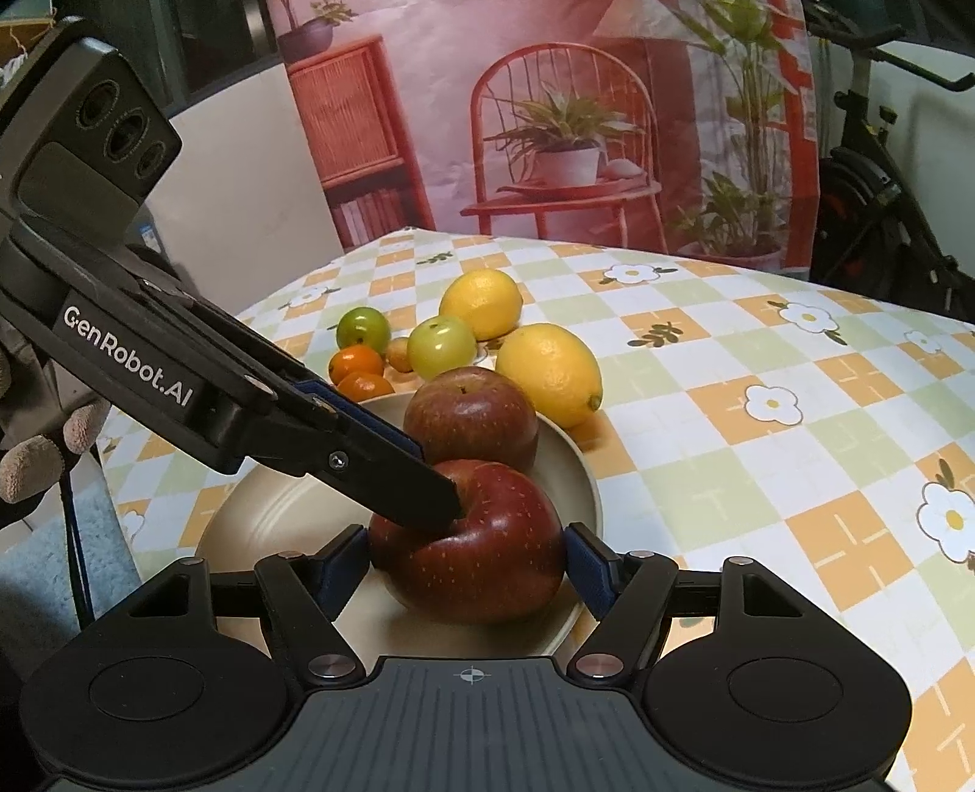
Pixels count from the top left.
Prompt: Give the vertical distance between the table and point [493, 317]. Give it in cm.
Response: Approx. 2.5 cm.

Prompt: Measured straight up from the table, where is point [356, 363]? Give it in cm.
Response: Approx. 2.8 cm.

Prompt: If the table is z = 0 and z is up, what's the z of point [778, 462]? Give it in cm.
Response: Approx. 0.0 cm.

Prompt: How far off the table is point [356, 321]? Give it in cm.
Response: Approx. 3.8 cm.

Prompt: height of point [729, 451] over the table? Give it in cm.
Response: Approx. 0.0 cm.

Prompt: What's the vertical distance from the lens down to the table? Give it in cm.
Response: Approx. 16.8 cm.

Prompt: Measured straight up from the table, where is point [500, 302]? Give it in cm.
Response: Approx. 3.4 cm.

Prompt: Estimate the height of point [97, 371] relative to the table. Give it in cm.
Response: Approx. 15.0 cm.

